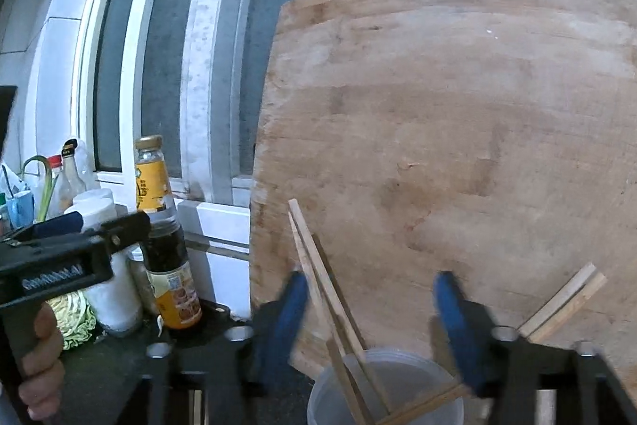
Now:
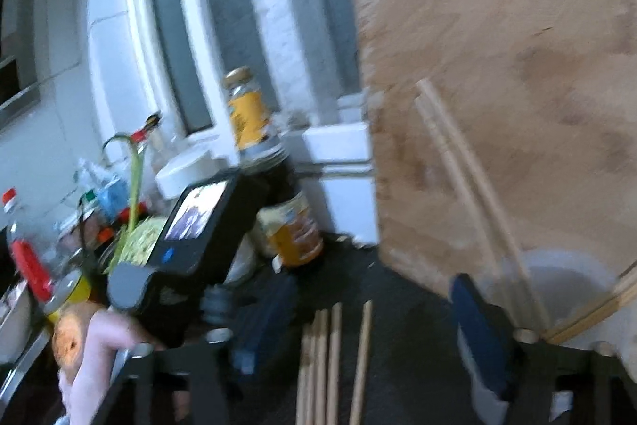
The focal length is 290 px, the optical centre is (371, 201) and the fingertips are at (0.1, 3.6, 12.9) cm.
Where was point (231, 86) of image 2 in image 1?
[142, 150]
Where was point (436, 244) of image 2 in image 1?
[298, 330]
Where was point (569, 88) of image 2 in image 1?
[422, 219]
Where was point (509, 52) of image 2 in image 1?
[377, 180]
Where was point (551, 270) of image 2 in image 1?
[393, 364]
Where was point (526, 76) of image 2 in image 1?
[386, 204]
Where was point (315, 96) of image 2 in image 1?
[213, 174]
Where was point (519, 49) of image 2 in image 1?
[386, 179]
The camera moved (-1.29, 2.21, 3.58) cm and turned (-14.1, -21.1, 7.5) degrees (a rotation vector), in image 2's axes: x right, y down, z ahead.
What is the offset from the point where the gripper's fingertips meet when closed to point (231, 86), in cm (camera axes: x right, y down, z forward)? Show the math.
Match in image 1: (142, 150)
Lens distortion: too large to triangulate
Depth by eye ≈ 24.5 cm
Right of the camera ≈ -13.8 cm
Down from the camera ≈ -11.3 cm
From the fingertips = (right, down, depth) - fingertips = (-13.8, -11.3, 24.5) - (0.1, 3.6, 12.9) = (-13.9, -14.9, 11.6) cm
Is that point where the fingertips would close? no
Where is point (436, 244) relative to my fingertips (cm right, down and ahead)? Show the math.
Match in image 1: (298, 330)
Lens distortion: too large to triangulate
Depth by eye ≈ 24.7 cm
Right of the camera ≈ 5.6 cm
Down from the camera ≈ 3.8 cm
From the fingertips = (right, down, depth) - fingertips = (5.6, 3.8, 24.7) - (0.1, 3.6, 12.9) = (5.5, 0.2, 11.8) cm
Is that point where the fingertips would close? no
